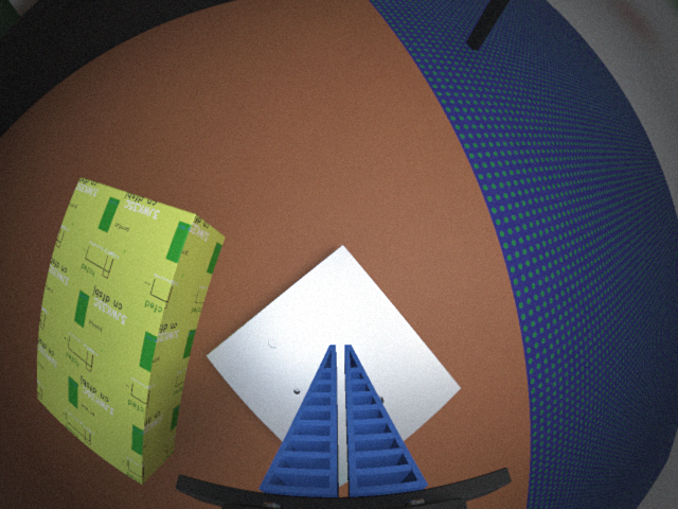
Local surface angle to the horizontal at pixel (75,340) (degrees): 0
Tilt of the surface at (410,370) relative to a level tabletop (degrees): 0
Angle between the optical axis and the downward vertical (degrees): 11
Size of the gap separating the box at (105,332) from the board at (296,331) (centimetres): 1.6
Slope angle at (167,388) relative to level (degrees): 90
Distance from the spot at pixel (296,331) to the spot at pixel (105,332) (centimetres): 12.8
